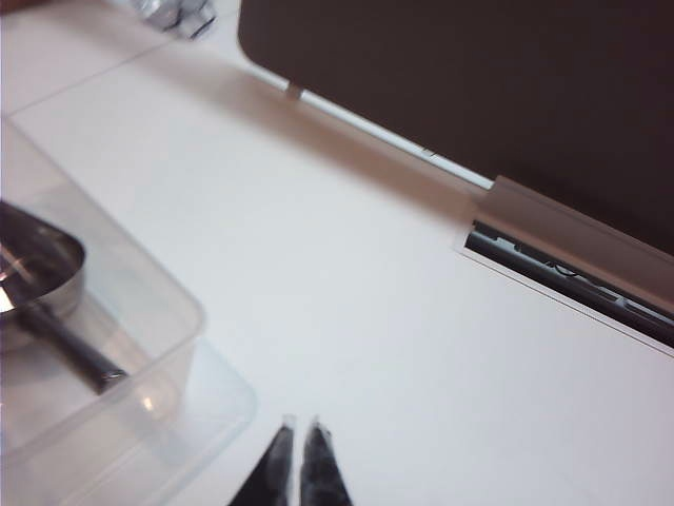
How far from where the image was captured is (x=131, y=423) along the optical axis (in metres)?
0.348

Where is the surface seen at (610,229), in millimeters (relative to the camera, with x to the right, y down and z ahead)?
(328, -27, 592)

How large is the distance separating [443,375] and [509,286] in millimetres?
165

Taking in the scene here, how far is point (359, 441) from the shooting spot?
384mm

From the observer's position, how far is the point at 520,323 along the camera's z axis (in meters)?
0.522

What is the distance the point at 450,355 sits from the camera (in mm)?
466

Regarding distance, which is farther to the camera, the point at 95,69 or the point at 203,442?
the point at 95,69

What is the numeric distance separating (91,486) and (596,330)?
51.1cm

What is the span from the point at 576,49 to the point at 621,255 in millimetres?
262

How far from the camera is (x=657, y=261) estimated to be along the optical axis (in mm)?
590

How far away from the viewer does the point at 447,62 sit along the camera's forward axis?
1.854ft

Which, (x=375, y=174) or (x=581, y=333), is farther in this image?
(x=375, y=174)

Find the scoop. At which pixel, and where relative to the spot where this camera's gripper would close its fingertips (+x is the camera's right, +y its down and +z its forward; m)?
[42, 279], offset (-0.214, -0.016, 0.262)

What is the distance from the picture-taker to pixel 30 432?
0.325 metres

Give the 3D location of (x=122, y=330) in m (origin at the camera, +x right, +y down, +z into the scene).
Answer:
(-0.180, 0.065, 0.394)

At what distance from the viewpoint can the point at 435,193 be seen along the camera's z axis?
641mm

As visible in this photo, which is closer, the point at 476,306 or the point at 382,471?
the point at 382,471

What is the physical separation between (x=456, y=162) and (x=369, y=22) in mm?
208
